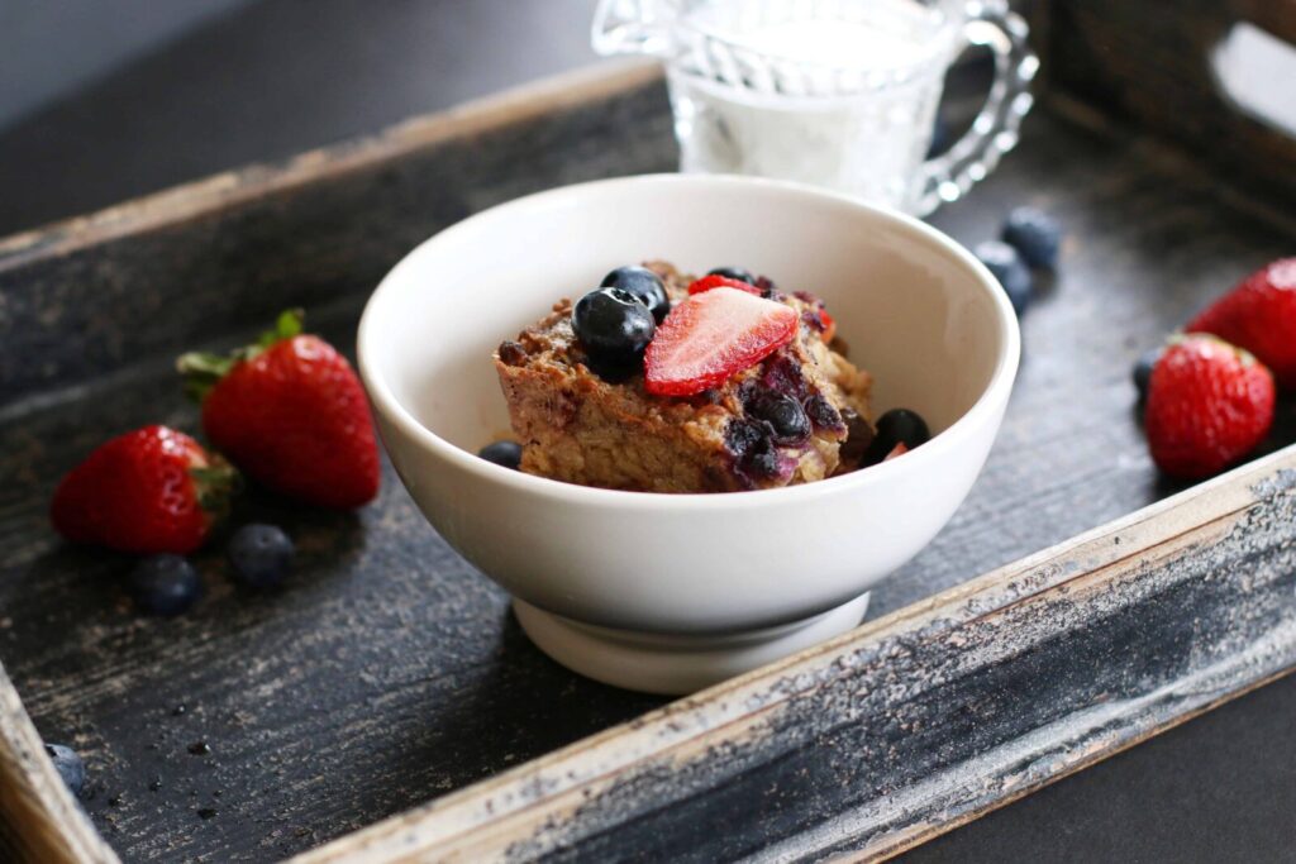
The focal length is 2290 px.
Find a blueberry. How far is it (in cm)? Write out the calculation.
Pixel: (613, 327)
Edge pixels: (580, 300), (643, 352)
Size in the image = √((643 − 580)² + (352 − 300)²) = 82 px
Actual size ≈ 1.6 cm
Distance from the camera = focal length × actual size ÷ size in the image = 2290 × 1.6 ÷ 82 = 44.7 cm
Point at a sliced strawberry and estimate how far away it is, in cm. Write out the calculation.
Pixel: (714, 340)
Edge pixels: (644, 372), (790, 306)
Size in the image = √((790 − 644)² + (372 − 306)²) = 160 px
Actual size ≈ 3.0 cm
Distance from the camera = focal length × actual size ÷ size in the image = 2290 × 3.0 ÷ 160 = 42.9 cm
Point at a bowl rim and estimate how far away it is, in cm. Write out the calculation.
Pixel: (694, 500)
Edge pixels: (362, 371), (1020, 349)
Size in the image = √((1020 − 362)² + (371 − 349)²) = 658 px
Actual size ≈ 12.3 cm
Distance from the camera = focal length × actual size ÷ size in the image = 2290 × 12.3 ÷ 658 = 42.8 cm
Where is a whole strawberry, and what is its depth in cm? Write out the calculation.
Pixel: (289, 416)
Edge pixels: (187, 354), (377, 491)
Size in the image = √((377 − 187)² + (491 − 354)²) = 234 px
Actual size ≈ 5.4 cm
Distance from the camera = focal length × actual size ÷ size in the image = 2290 × 5.4 ÷ 234 = 52.8 cm
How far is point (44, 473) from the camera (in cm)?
54.6
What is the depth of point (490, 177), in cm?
61.8
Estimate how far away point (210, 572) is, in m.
0.506
